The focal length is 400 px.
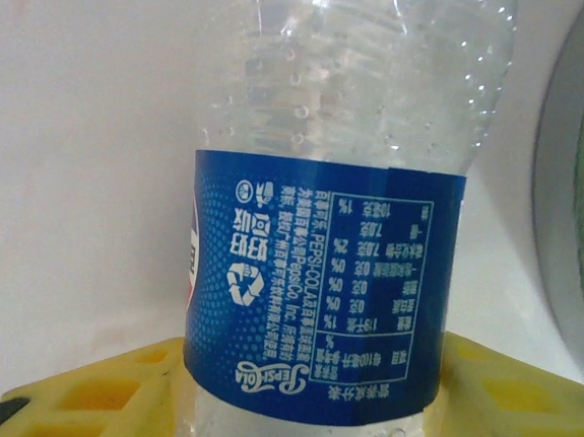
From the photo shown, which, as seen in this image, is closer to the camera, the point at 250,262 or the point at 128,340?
the point at 250,262

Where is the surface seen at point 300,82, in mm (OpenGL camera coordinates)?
(1, 24, -70)

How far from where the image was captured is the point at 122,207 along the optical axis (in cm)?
11.0

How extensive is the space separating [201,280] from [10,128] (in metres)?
0.076

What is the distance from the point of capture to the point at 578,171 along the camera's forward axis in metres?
0.106

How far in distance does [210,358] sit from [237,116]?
0.044 metres

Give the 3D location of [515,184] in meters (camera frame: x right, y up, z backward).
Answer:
(0.070, 0.011, -0.122)

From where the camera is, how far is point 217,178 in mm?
68

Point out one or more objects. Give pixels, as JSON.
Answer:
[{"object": "clear plastic bottle", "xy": [325, 256]}]

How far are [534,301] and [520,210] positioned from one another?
3.0 cm

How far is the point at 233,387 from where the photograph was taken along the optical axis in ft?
0.220

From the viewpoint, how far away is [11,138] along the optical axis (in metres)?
0.106

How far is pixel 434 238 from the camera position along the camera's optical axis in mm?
66

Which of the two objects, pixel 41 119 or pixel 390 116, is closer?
pixel 390 116

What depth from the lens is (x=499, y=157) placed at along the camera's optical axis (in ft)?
0.397

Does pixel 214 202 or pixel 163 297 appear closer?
pixel 214 202

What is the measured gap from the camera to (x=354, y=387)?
6.4cm

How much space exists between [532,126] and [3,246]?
0.157 m
